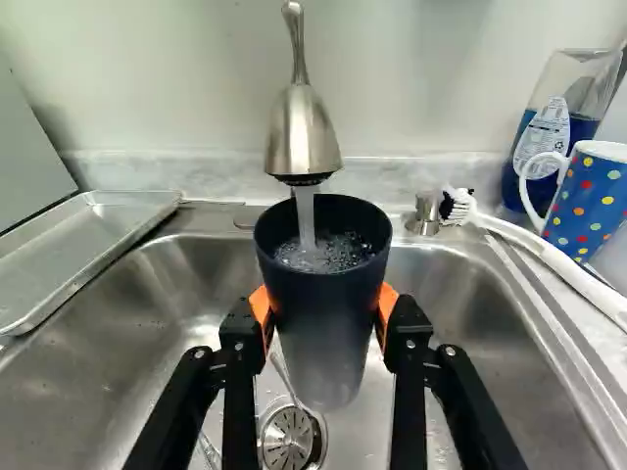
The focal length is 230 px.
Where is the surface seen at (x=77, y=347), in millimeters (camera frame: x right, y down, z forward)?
(-306, 130, 285)

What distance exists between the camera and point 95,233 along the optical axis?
1.334 ft

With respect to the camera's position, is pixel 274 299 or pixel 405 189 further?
pixel 405 189

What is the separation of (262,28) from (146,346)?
530mm

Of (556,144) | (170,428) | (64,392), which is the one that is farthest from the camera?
(556,144)

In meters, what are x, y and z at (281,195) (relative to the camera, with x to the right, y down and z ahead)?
(-0.081, -0.098, 0.471)

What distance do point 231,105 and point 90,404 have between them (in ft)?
1.619

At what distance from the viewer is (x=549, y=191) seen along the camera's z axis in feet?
1.077

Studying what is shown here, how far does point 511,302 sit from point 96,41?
0.735 metres

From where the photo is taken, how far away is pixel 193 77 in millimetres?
391

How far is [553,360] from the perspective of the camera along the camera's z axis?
0.714ft

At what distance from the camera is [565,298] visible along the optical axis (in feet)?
0.873

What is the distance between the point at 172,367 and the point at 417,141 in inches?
23.12

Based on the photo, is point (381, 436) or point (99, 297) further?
point (381, 436)

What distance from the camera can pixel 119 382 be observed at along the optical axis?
336 millimetres

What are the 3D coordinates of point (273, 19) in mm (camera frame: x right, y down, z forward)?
(-70, -329, 335)

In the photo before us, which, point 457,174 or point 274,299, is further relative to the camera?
point 457,174

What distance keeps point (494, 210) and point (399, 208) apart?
0.166 m

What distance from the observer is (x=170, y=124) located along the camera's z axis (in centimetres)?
44.2

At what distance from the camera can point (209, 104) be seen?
1.356ft

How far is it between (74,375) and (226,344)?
324mm

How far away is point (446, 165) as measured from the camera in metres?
0.408

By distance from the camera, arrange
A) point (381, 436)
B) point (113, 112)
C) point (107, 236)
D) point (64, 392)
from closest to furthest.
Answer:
1. point (64, 392)
2. point (381, 436)
3. point (107, 236)
4. point (113, 112)
